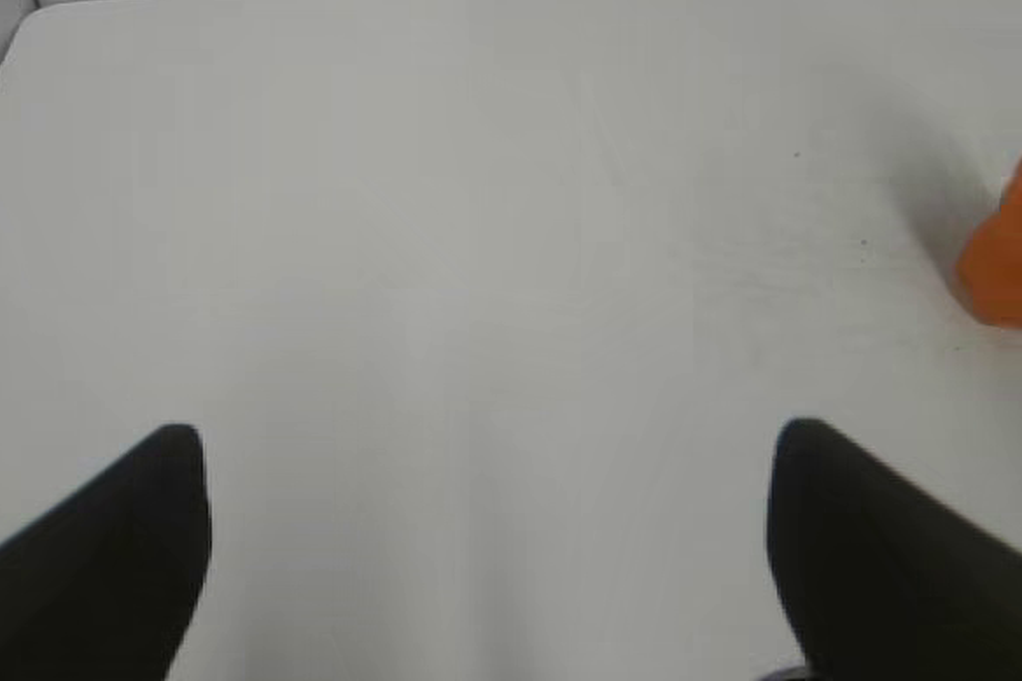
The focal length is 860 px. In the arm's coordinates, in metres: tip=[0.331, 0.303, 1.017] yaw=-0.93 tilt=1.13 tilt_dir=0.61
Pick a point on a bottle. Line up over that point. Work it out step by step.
Bottle: pixel (991, 268)
Where the gripper would land: below the picture
Gap right in the picture ≈ 0.259 m
Gap up in the picture ≈ 0.221 m
Picture right, in the arm's axes = (cos(yaw), sin(yaw)) = (cos(-0.93), sin(-0.93)) = (0.598, -0.802)
Picture up, in the arm's axes = (-sin(yaw), cos(yaw)) = (0.802, 0.598)
Move = gap right × picture right + gap up × picture up = 0.259 × (0.598, -0.802) + 0.221 × (0.802, 0.598) = (0.332, -0.076) m
Goal = tip + move = (0.331, 0.303) + (0.332, -0.076) = (0.663, 0.227) m
Distance to move = √(0.332² + (-0.076)²) = 0.341 m
Lined up to begin with (within 0.02 m)? 0.341 ≥ 0.02, so no
